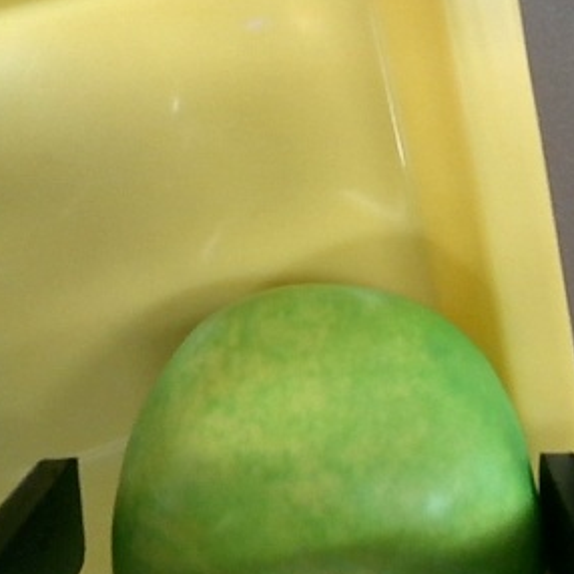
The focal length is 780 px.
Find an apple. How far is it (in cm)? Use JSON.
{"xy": [328, 486], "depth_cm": 11.8}
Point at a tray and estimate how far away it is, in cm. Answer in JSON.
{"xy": [69, 89], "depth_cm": 16.2}
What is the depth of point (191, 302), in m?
0.176
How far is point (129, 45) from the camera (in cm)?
16.1
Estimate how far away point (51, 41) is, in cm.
15.9
